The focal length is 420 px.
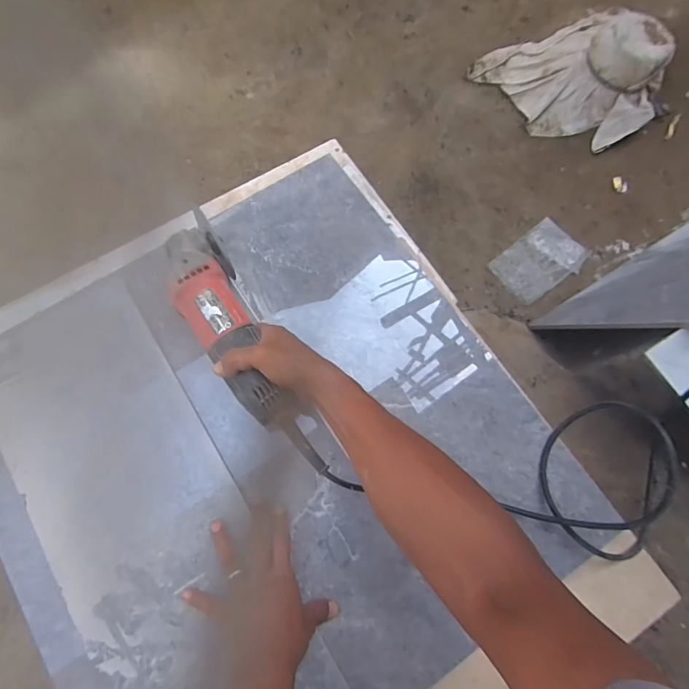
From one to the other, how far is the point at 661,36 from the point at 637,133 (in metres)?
0.16

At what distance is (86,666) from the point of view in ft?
1.31

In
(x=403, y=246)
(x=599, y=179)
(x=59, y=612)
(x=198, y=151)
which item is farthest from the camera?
(x=599, y=179)

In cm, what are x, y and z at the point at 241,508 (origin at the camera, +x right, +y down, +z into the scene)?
(-11.7, 18.5, 46.0)

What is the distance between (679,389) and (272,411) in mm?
488

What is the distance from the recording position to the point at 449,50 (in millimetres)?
984

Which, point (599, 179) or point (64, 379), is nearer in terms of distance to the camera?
point (64, 379)

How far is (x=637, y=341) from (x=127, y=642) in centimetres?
80.3

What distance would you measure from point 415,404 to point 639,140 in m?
0.86

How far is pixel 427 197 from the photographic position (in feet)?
2.92

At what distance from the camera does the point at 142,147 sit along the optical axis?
0.84 m

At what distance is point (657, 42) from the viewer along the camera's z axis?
0.86 meters

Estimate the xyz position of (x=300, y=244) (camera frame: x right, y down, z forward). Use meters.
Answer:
(-0.062, -0.134, 0.568)

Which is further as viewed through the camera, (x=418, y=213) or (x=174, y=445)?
(x=418, y=213)

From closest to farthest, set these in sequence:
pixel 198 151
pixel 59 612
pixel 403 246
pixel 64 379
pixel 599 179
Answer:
pixel 59 612 → pixel 64 379 → pixel 403 246 → pixel 198 151 → pixel 599 179

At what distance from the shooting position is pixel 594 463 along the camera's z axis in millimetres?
608

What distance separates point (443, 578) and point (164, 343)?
0.40 meters

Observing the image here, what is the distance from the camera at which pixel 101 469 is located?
449mm

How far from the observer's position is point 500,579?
285mm

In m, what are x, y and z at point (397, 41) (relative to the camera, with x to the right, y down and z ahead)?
(0.114, -0.687, 0.985)

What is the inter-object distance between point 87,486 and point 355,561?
308mm

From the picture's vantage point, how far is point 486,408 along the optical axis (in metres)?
0.53

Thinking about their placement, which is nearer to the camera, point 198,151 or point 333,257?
point 333,257
